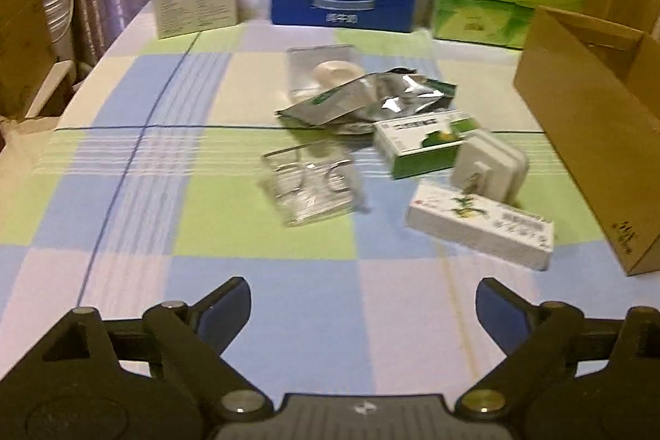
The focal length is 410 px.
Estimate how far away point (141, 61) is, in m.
0.502
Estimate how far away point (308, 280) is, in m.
0.300
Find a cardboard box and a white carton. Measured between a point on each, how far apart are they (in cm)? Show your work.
Cardboard box: pixel (647, 141), depth ≈ 30.0 cm
White carton: pixel (479, 223), depth ≈ 32.6 cm
Difference across the image ≈ 17.2 cm
Depth difference = 32.6 - 30.0 = 2.6 cm
Total distance = √(difference across the image² + depth difference²) = √(17.2² + 2.6²) = 17.4 cm
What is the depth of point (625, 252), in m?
0.331
